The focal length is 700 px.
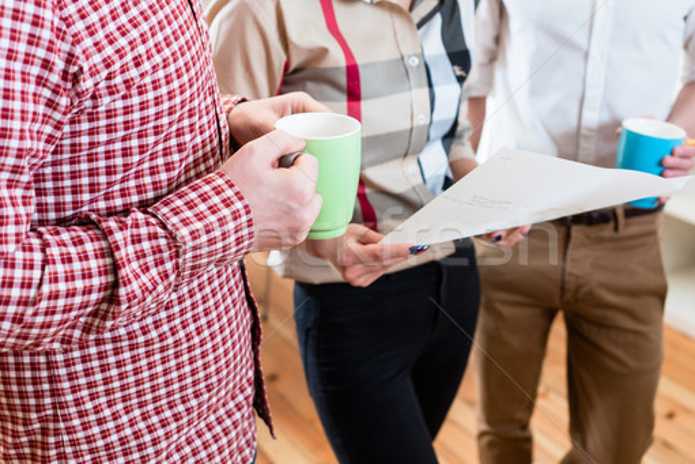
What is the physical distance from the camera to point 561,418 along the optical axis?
1845mm

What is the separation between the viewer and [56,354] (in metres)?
0.59

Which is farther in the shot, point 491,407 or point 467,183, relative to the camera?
point 491,407

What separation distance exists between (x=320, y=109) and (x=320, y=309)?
0.32 m

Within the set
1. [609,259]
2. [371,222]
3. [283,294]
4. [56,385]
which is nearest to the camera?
[56,385]

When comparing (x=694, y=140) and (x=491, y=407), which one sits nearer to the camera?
(x=694, y=140)

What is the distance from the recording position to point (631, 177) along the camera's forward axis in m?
0.62

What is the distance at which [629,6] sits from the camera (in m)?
1.12

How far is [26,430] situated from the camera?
0.61m

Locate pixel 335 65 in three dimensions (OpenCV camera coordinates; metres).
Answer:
(-0.02, -0.21, 0.89)

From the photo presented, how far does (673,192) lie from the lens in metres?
0.64

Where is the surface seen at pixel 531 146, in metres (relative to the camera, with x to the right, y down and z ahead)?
(0.33, -0.15, 1.24)

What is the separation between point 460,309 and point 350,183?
0.44 meters

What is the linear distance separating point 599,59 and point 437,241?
0.65 meters

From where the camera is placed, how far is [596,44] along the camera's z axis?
1138 millimetres

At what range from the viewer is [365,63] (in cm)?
92

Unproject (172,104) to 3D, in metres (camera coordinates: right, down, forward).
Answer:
(-0.14, -0.10, 0.58)

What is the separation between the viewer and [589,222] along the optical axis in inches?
48.4

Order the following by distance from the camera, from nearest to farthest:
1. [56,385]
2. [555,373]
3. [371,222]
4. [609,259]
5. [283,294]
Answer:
[56,385] → [371,222] → [609,259] → [555,373] → [283,294]

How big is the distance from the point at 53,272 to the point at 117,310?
5 cm

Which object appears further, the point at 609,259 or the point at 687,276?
the point at 687,276

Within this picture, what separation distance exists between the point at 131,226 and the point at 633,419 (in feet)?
3.61

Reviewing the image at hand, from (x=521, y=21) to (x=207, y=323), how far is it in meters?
0.81
